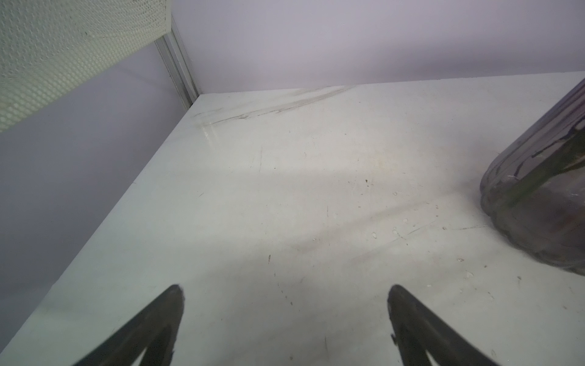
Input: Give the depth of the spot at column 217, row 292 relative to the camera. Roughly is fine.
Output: 17 centimeters
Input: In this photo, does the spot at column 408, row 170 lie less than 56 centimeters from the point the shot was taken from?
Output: yep
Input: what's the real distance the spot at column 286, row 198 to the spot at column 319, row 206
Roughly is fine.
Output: 4 centimeters
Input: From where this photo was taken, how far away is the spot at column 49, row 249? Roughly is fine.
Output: 22 centimeters
